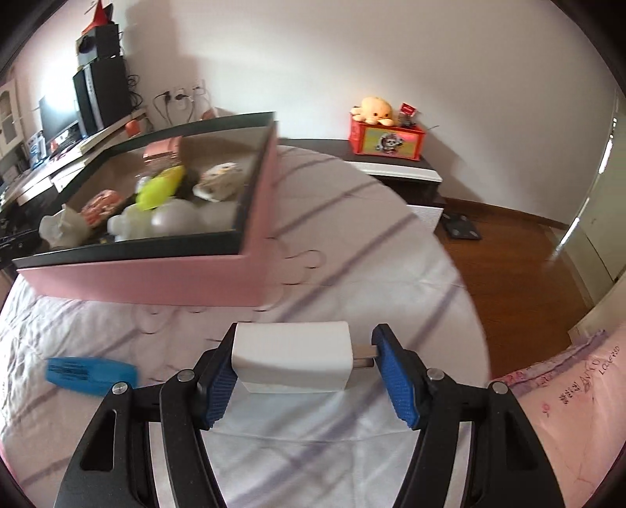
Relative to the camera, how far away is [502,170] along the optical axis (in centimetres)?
115.7

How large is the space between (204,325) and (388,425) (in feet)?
0.39

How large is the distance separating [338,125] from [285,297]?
3.886 ft

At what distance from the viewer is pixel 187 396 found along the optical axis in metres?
0.06

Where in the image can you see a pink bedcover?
(579, 410)

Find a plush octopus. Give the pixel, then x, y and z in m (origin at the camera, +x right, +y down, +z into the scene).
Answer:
[375, 111], at (0.284, -0.661, 0.833)

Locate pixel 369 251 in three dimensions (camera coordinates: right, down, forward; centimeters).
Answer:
(4.5, -1.2, 17.1)

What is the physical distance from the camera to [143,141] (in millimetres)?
247

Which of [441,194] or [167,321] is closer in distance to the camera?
[167,321]

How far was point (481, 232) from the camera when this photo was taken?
1291 millimetres

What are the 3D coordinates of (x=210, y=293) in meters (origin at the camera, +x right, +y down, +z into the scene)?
(-0.056, 0.015, 0.130)

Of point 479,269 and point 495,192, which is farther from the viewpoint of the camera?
point 495,192

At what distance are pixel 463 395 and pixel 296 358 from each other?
6.5 centimetres

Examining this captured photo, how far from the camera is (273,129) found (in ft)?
0.72

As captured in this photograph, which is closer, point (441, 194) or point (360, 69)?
point (360, 69)

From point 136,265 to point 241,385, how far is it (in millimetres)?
87

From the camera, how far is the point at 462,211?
4.645ft

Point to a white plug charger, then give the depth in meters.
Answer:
[292,356], 0.090 meters

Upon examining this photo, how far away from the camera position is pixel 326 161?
0.26 meters

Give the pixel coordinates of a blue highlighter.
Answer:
(92,375)

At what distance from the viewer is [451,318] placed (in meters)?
0.13
